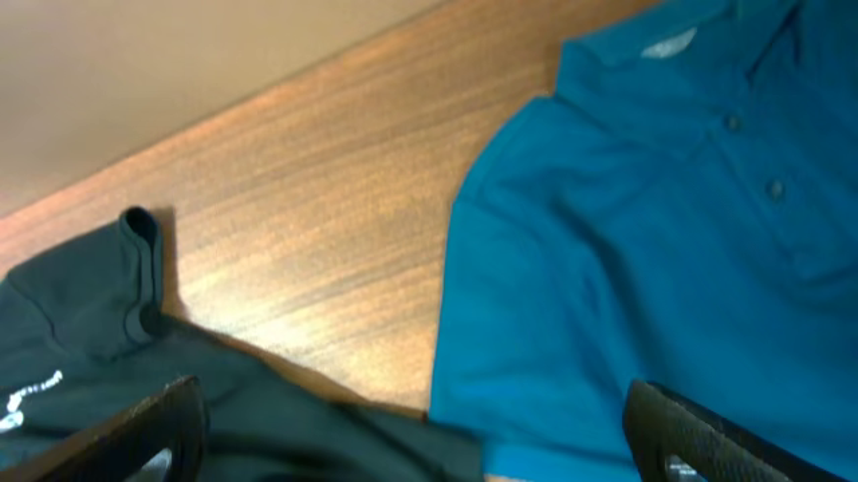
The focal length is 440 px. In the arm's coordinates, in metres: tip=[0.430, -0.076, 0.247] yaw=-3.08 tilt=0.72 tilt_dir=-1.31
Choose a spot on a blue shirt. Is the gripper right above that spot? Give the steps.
Blue shirt: pixel (653, 241)
Where the gripper would land: (482, 372)
Error right in the picture ≈ 0.134 m
Error up in the picture ≈ 0.097 m
Picture right, in the arm's axes = (cos(yaw), sin(yaw)) = (cos(-3.08), sin(-3.08)) = (-0.998, -0.062)
Picture up, in the arm's axes = (-sin(yaw), cos(yaw)) = (0.062, -0.998)
Move = error right · picture right + error up · picture up = 0.134 · (-0.998, -0.062) + 0.097 · (0.062, -0.998) = (-0.128, -0.105) m
Target = tip + move = (0.430, -0.076) + (-0.128, -0.105) = (0.302, -0.181) m
Distance to move = √((-0.128)² + (-0.105)²) = 0.166 m
Lined up (within 0.02 m)? 0.166 ≥ 0.02, so no
